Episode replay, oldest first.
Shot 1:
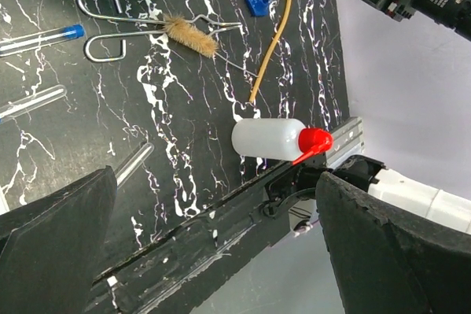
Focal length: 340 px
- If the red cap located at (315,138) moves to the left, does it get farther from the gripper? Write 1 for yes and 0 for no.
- 0
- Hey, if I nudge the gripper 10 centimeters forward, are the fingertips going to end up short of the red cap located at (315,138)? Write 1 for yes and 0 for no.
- 1
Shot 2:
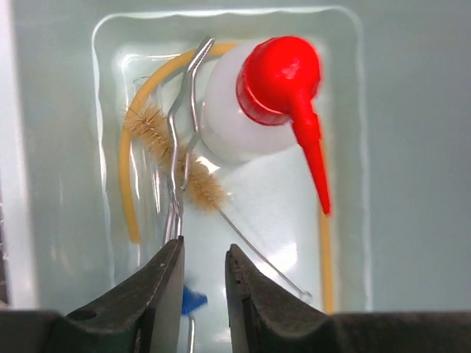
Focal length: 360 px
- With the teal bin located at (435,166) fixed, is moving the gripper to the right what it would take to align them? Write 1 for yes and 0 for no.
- 1
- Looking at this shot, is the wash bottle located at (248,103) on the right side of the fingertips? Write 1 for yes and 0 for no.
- 1
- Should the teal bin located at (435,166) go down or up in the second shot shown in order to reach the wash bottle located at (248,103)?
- up
